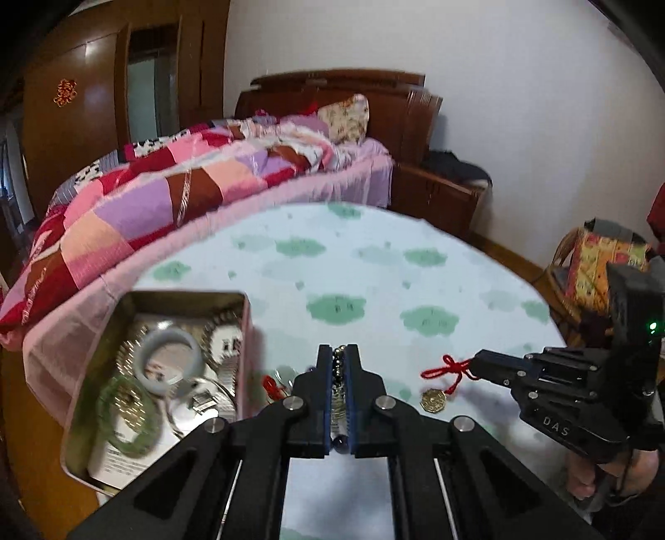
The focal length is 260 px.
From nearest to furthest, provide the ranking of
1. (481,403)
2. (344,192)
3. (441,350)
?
(481,403) < (441,350) < (344,192)

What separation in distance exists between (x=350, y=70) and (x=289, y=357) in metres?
1.984

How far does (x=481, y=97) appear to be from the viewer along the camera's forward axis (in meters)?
1.062

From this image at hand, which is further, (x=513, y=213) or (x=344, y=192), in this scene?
(x=513, y=213)

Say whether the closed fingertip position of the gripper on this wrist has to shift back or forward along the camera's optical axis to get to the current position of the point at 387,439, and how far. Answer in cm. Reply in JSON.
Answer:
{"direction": "back", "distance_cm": 6.5}

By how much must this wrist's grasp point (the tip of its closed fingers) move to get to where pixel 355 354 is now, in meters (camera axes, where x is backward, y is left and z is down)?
(0.022, -0.009, -0.005)

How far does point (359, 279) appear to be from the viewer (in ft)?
1.064

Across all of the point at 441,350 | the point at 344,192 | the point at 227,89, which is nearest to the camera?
the point at 441,350

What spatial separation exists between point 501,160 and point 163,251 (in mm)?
1794

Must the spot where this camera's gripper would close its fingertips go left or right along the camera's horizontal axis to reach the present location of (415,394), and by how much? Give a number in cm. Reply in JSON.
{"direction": "right", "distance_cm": 7.4}

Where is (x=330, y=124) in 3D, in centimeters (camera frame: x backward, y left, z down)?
(-137.3, 3.1, -101.0)

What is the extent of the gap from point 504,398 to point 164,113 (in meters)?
3.890

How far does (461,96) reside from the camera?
113.3 centimetres

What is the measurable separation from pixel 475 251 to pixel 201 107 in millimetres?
3454

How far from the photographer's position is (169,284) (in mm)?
283

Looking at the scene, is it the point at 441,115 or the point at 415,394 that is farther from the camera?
the point at 441,115

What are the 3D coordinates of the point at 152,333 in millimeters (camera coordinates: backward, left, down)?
(-207, 185, 48)

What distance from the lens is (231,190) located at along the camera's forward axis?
2.598ft

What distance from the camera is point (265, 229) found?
1.281 ft

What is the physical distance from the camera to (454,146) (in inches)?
53.85

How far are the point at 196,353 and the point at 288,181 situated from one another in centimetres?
92.1

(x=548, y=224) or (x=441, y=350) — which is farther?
(x=548, y=224)

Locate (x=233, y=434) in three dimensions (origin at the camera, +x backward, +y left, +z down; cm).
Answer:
(-6.4, 3.1, 4.5)

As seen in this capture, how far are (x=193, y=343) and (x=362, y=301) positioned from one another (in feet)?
0.625

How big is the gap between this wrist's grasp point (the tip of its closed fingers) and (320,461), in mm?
107

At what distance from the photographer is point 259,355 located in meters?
0.235

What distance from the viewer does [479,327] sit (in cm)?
27.3
